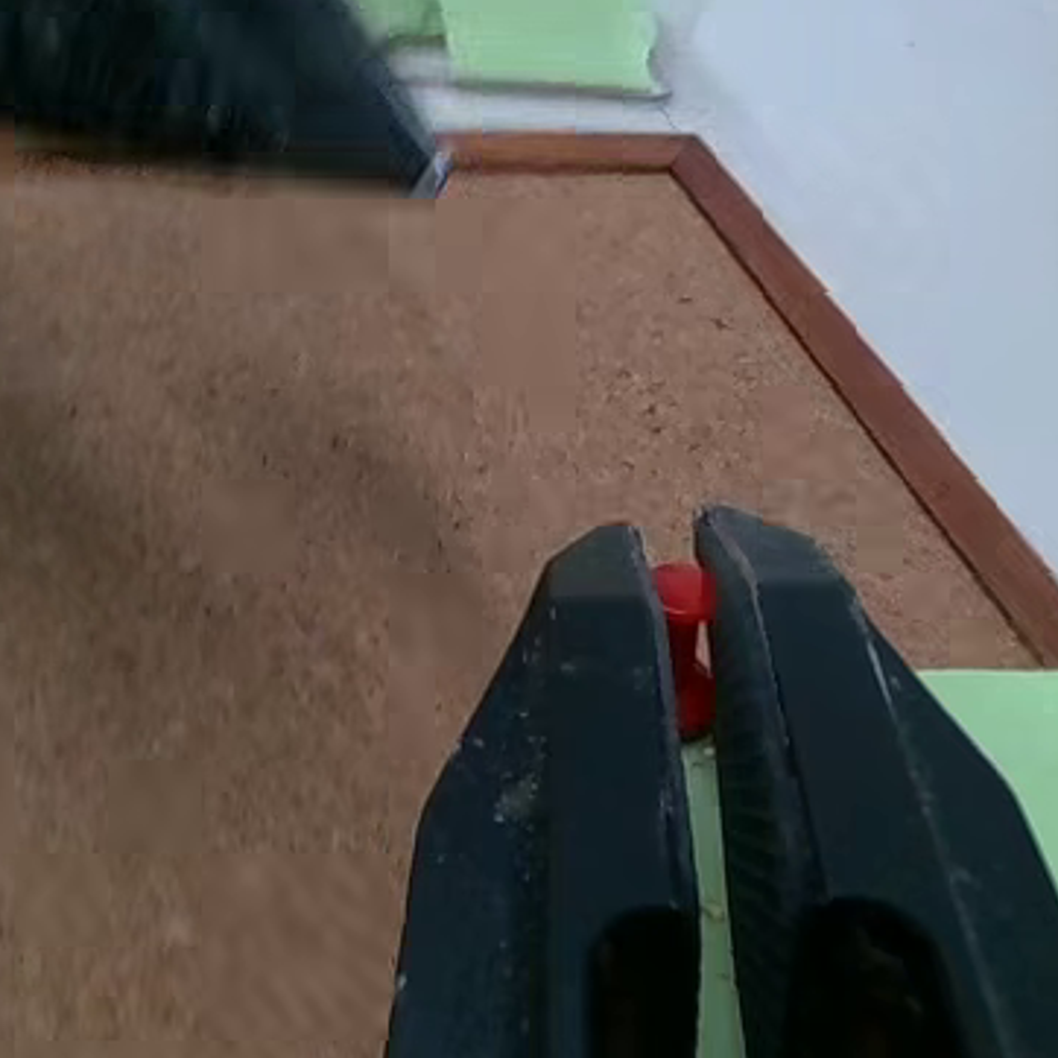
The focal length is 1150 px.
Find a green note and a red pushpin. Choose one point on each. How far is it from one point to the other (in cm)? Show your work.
Green note: pixel (539, 10), depth ≈ 35.6 cm
Red pushpin: pixel (682, 585), depth ≈ 9.2 cm
Gap across the image ≈ 14.6 cm
Depth gap = 35.6 - 9.2 = 26.4 cm
Straight-line distance = √(gap across the image² + depth gap²) = √(14.6² + 26.4²) = 30.2 cm
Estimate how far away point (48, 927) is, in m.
0.143
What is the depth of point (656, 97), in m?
0.376
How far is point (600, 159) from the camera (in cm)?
31.3
